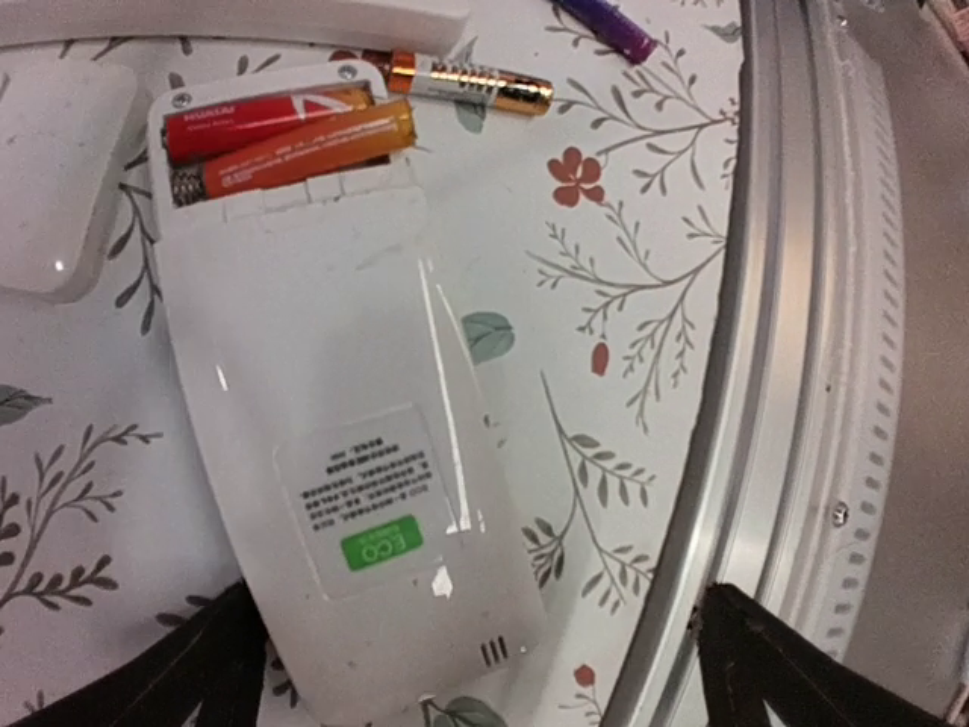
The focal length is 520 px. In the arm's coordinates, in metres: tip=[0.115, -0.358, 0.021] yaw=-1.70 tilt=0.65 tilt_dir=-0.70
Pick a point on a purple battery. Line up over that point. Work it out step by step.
Purple battery: pixel (616, 31)
Spot straight below the gripper: (480, 616)
Offset right in the picture ~ 0.050 m
Offset up in the picture ~ 0.157 m
Picture right, in the arm's axes = (cos(yaw), sin(yaw)) = (cos(-1.70), sin(-1.70)) = (-0.129, -0.992)
Picture up, in the arm's axes = (-sin(yaw), cos(yaw)) = (0.992, -0.129)
Move = offset right * picture right + offset up * picture up = 0.050 * (-0.129, -0.992) + 0.157 * (0.992, -0.129) = (0.149, -0.070) m
New position = tip + move = (0.115, -0.358) + (0.149, -0.070) = (0.264, -0.428) m
Length of the move = sqrt(0.149**2 + (-0.070)**2) = 0.165 m
Lined up before moving (within 0.02 m)? 0.165 >= 0.02, so no
